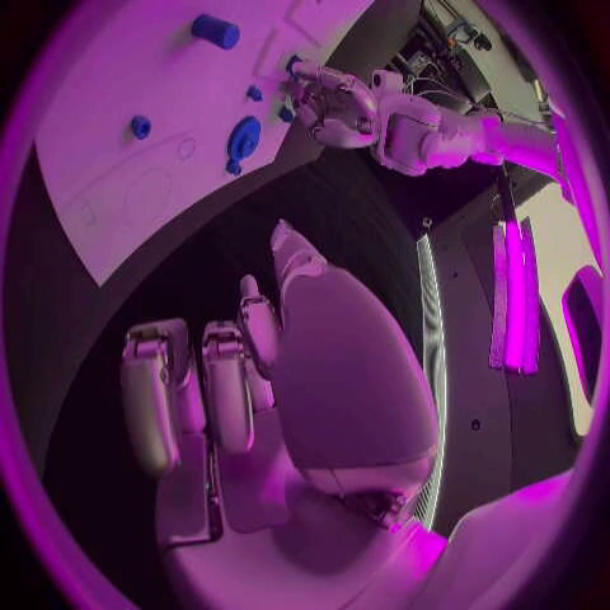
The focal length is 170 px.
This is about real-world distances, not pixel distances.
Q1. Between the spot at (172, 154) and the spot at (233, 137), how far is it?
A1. approx. 9.6 cm

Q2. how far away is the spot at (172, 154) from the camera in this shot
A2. approx. 12.8 cm

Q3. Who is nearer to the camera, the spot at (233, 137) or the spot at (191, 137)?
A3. the spot at (191, 137)

